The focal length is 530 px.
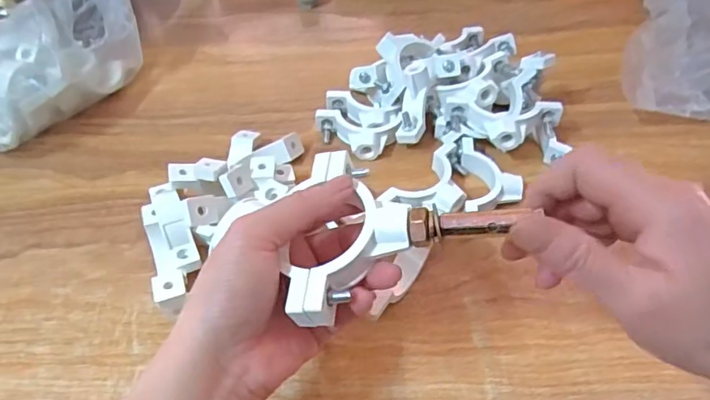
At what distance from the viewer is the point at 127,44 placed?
49.5 cm

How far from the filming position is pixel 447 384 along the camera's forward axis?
0.306 meters

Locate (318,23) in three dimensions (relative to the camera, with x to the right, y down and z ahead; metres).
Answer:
(-0.042, -0.197, 0.598)

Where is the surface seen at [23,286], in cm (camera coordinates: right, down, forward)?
(-22.7, 5.9, 35.5)

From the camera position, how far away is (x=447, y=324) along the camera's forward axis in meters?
0.331

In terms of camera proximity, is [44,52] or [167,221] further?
[44,52]

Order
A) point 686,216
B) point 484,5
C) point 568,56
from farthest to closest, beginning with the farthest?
point 484,5
point 568,56
point 686,216

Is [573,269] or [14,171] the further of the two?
[14,171]

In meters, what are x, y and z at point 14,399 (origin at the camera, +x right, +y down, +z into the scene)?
(-0.198, 0.116, 0.300)

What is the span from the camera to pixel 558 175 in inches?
8.78

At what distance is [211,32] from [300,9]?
0.105 m

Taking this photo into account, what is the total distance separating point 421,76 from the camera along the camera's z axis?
0.432 metres

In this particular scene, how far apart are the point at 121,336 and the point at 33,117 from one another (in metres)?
0.225

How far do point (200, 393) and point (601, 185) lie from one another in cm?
18.2

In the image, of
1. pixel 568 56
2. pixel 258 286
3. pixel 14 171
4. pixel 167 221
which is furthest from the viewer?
pixel 568 56

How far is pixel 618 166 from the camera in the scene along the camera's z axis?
0.214 m

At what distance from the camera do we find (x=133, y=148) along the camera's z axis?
1.467 feet

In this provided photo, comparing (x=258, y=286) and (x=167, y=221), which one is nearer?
(x=258, y=286)

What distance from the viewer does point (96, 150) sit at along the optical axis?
44.4cm

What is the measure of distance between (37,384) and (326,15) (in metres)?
0.462

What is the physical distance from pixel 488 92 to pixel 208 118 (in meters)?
0.243

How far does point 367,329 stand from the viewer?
328 mm

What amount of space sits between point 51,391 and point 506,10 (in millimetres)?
567
